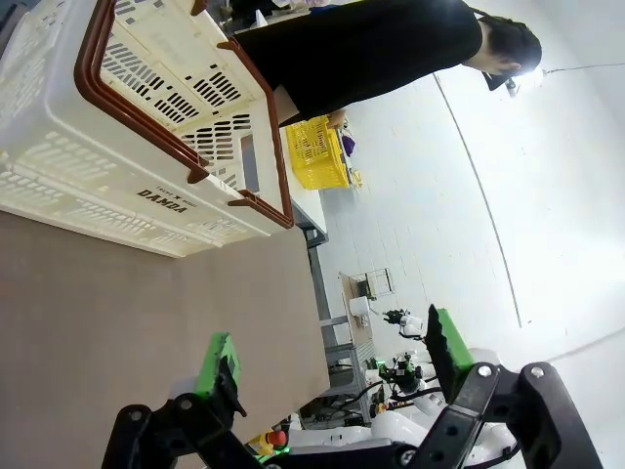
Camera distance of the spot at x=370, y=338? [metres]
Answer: approximately 3.048 metres
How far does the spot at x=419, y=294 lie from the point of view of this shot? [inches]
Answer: approximately 173.0 inches
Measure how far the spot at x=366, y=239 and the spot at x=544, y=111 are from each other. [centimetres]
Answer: approximately 325.7 centimetres
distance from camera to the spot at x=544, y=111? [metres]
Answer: approximately 4.130 metres
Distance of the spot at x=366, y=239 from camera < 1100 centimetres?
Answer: yes
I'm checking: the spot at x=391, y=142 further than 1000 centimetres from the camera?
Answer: no
